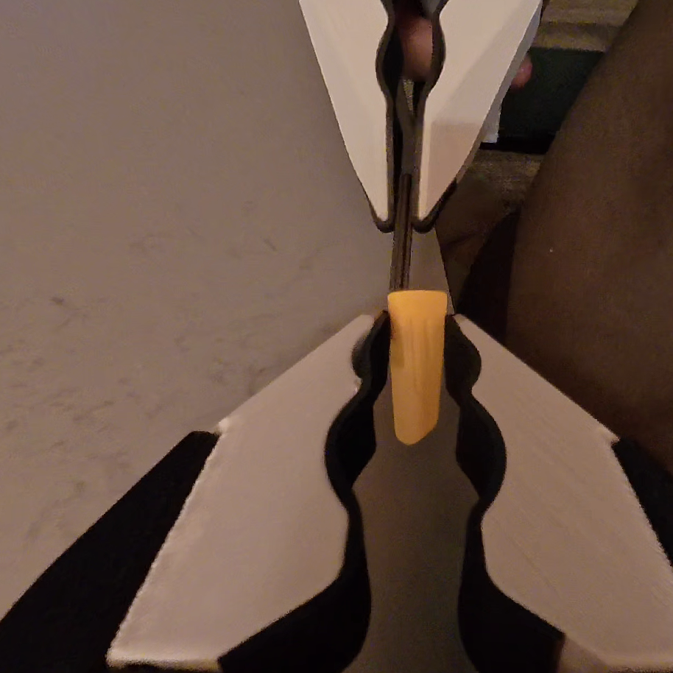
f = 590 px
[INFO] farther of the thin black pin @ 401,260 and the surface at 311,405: thin black pin @ 401,260
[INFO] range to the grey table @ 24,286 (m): 0.204
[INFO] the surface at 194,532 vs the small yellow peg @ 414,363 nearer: surface at 194,532
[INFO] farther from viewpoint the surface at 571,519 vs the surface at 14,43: surface at 14,43
